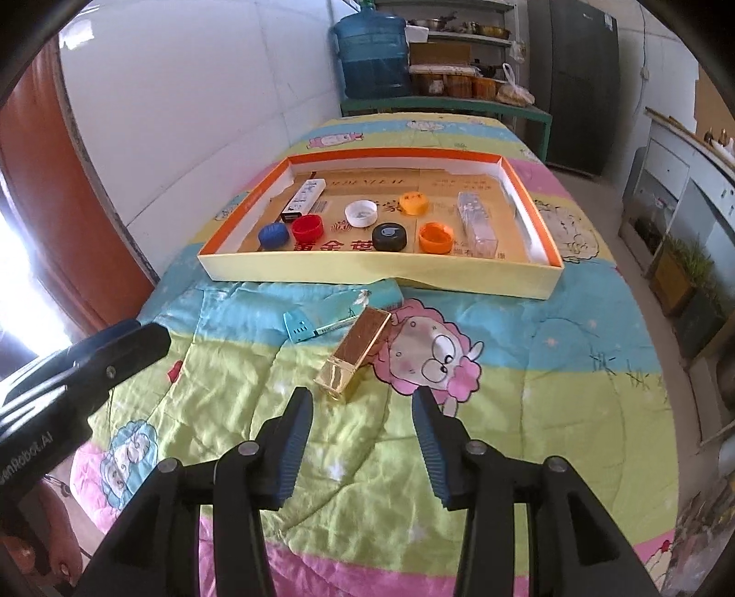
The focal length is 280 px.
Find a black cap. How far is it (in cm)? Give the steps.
Location: (389, 237)
Opposite edges: (371, 237), (406, 237)
Size in pixels = 406 - 371 = 35 px
True size ≈ 3.0 cm
Distance from the camera = focal length × true size / size in pixels = 280 × 3.0 / 35 = 24.0 cm
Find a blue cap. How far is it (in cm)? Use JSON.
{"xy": [274, 235], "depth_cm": 25.5}
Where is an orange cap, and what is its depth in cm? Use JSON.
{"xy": [414, 204], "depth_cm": 25.8}
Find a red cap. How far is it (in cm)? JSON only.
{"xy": [307, 228], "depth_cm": 26.9}
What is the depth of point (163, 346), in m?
0.11
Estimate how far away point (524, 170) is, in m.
0.34
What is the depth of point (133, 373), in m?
0.10
